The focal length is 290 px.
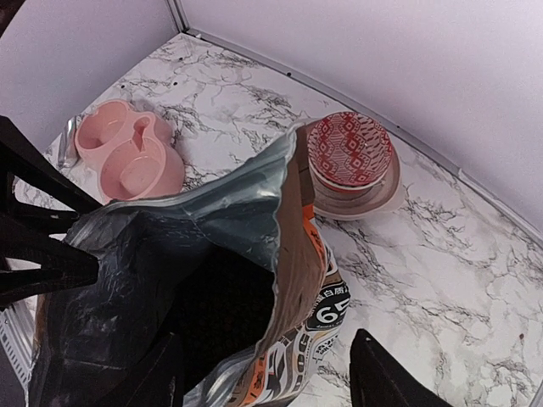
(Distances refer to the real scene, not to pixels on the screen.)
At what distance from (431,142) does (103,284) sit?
53.5 cm

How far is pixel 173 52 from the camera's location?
66.0 centimetres

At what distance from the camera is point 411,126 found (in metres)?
0.480

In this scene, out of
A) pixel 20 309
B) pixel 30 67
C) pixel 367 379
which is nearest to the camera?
pixel 367 379

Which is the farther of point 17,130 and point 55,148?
point 55,148

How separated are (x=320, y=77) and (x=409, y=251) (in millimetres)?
379

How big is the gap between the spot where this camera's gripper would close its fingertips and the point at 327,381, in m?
0.315

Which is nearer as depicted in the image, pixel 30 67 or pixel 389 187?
pixel 389 187

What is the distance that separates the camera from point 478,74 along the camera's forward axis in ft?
1.000

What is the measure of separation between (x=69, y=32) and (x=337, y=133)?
64.5 centimetres

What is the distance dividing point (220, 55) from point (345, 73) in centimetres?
30.4

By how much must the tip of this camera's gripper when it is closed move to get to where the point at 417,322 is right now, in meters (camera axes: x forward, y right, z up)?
(0.255, 0.214, -0.119)

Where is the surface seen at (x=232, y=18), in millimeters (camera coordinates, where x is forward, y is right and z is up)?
(586, -72, 423)

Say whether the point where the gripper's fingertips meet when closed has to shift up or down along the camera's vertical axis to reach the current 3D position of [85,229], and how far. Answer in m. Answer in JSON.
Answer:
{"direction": "up", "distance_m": 0.038}

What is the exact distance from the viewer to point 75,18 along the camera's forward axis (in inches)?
19.46

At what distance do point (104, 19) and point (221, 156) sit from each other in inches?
19.48

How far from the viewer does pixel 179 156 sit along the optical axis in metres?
0.497

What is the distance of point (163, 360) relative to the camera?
0.245 ft

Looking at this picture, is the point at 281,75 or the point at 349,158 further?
the point at 281,75

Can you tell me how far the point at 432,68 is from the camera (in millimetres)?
358

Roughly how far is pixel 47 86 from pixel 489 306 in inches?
39.28

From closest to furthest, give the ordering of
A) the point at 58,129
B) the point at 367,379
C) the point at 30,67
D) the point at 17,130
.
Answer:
the point at 367,379 < the point at 17,130 < the point at 30,67 < the point at 58,129

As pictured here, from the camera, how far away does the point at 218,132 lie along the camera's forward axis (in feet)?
1.720

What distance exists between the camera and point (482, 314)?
0.335m

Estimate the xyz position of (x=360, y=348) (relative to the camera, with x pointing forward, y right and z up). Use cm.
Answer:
(8.7, 3.2, -5.0)

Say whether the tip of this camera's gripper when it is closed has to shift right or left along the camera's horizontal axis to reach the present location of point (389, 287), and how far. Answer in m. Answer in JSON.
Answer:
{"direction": "right", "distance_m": 0.177}

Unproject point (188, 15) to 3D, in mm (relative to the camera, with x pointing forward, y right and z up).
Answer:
(683, -209, 514)
